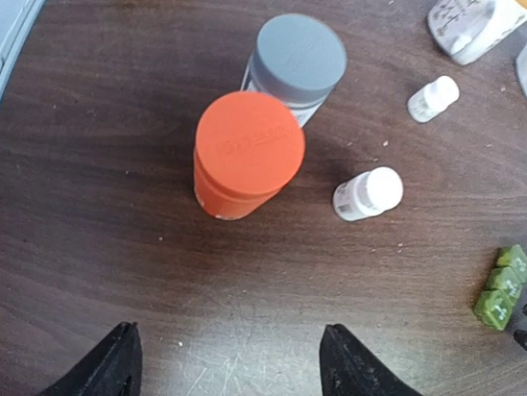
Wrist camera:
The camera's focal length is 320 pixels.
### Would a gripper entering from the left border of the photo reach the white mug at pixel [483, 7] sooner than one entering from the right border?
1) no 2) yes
1) no

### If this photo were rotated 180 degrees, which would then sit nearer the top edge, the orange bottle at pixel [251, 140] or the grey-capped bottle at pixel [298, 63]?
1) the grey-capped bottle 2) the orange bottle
2) the orange bottle

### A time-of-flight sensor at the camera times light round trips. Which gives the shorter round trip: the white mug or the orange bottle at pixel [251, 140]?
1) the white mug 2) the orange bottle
2) the orange bottle

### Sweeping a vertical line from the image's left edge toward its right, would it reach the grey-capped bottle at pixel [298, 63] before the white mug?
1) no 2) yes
2) yes

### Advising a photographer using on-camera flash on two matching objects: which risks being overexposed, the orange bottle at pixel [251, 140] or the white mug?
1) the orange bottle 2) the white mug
1) the orange bottle

